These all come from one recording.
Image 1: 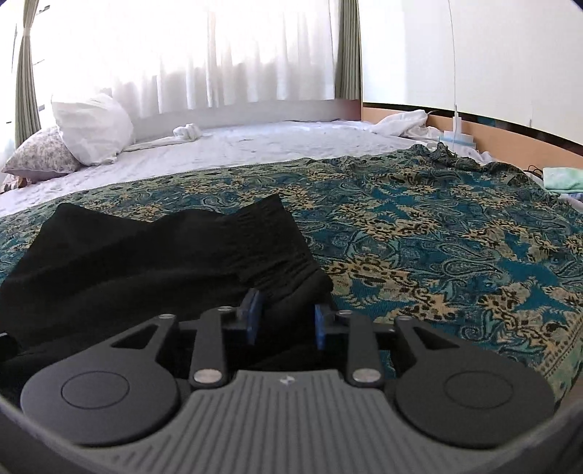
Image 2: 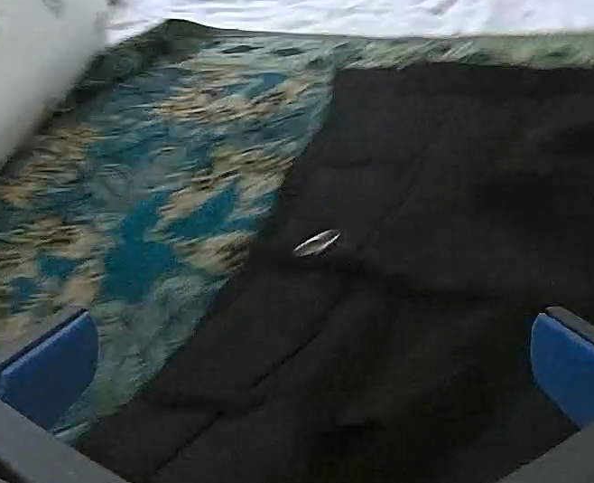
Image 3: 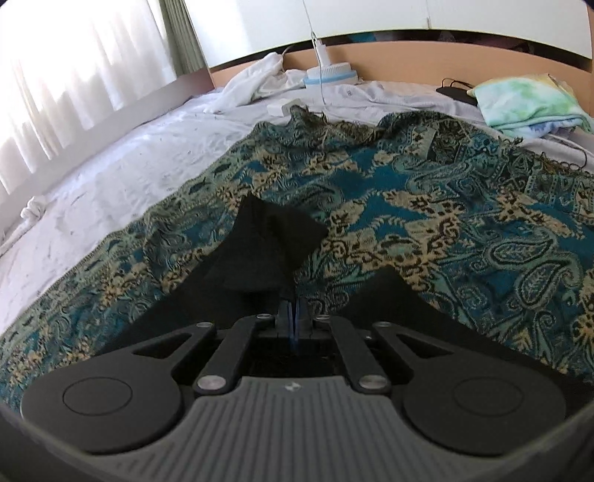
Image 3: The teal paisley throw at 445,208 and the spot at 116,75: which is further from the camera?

the spot at 116,75

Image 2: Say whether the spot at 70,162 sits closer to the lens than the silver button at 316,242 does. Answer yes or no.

no

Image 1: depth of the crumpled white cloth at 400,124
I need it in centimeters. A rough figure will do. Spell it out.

ninety-five centimetres

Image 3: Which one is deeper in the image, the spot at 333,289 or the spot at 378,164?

the spot at 378,164

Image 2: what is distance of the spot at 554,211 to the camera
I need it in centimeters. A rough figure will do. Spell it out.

twenty-eight centimetres

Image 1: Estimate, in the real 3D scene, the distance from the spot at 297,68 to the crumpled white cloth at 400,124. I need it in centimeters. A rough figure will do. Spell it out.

ninety-two centimetres

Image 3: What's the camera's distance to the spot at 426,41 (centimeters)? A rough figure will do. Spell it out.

forty-six centimetres

